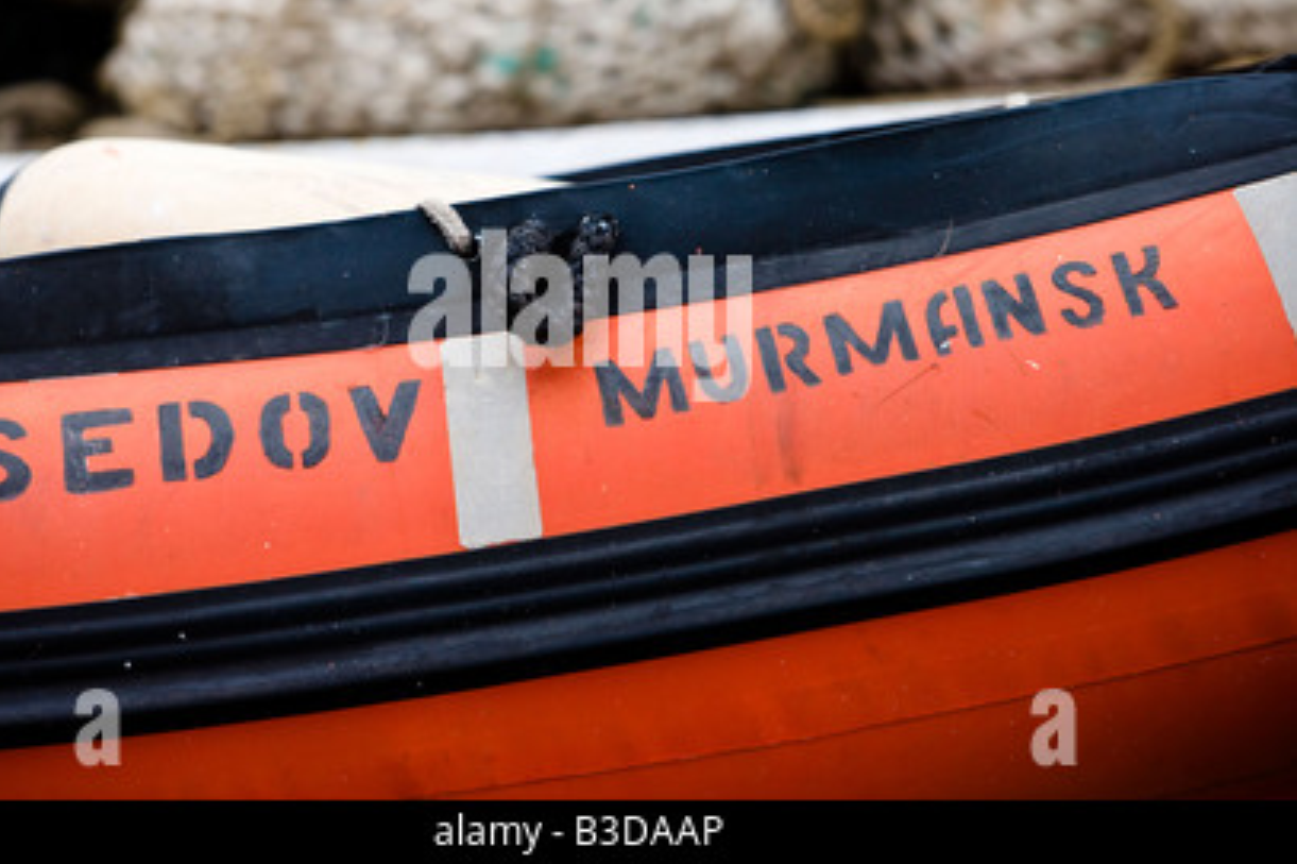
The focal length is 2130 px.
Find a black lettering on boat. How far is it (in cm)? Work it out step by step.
Position in the image: (890, 336)
Edge pixels: (603, 393), (1158, 278)
Span in the image = sqrt((1158 - 603)^2 + (393 - 278)^2) = 567 px
Physical span: about 39.0 cm
Distance = focal length * physical span / span in the image = 2130 * 39.0 / 567 = 146.5 cm
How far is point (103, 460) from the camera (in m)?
1.43
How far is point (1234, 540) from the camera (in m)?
1.45
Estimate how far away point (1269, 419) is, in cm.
146.0
